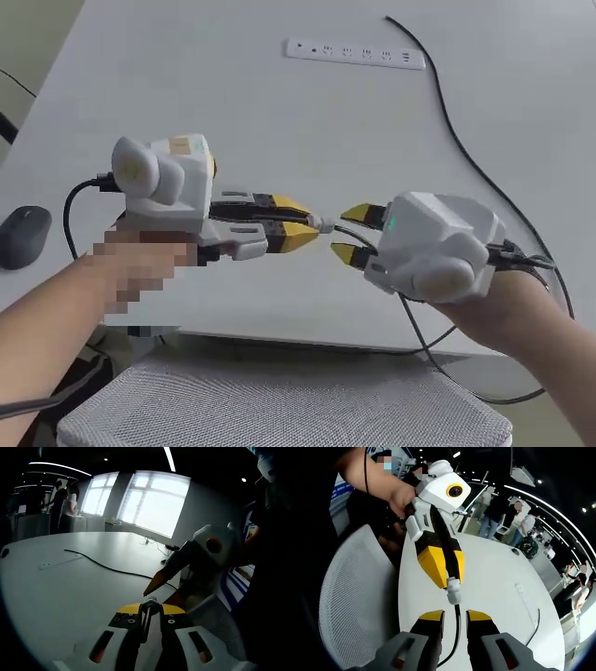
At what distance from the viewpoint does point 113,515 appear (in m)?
2.77

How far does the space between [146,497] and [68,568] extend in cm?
266.9

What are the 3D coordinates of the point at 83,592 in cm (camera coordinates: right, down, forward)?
(-24.5, 12.0, 28.5)

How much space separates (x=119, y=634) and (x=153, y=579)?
119 mm

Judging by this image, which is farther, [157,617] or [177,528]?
[177,528]

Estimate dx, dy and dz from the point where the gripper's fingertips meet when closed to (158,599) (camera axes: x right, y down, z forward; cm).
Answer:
(3.2, 11.6, 29.7)

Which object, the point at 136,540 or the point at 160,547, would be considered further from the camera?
the point at 160,547

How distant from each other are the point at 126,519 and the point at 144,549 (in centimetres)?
202.2

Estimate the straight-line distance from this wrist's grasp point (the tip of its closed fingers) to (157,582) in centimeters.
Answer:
5.2

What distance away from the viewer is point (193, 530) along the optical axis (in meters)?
2.02

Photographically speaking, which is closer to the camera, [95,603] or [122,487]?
[95,603]

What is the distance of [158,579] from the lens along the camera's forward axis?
0.538 ft

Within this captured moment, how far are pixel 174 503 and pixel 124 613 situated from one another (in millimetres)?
2579

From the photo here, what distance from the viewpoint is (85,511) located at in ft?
10.77

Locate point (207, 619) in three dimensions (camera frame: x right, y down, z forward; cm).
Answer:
(18.2, 19.2, 23.3)

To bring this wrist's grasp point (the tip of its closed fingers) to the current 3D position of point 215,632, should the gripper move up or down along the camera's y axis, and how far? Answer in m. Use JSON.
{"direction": "down", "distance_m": 0.144}

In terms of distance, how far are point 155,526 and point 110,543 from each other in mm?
1764

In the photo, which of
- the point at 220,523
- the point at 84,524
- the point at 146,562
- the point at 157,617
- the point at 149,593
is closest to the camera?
the point at 149,593

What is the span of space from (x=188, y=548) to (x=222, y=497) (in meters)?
2.62

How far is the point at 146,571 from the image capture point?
622mm

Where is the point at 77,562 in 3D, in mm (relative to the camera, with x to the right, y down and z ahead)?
(-396, 16, 423)

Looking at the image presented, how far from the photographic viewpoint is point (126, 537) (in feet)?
4.76

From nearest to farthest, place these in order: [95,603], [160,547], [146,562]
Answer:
[95,603] → [146,562] → [160,547]

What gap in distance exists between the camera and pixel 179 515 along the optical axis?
2.15 metres

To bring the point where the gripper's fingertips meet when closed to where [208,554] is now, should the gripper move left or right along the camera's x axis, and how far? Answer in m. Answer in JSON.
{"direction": "right", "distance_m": 0.094}

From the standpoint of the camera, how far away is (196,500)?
71.80 inches

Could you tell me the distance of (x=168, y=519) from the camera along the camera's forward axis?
2.27m
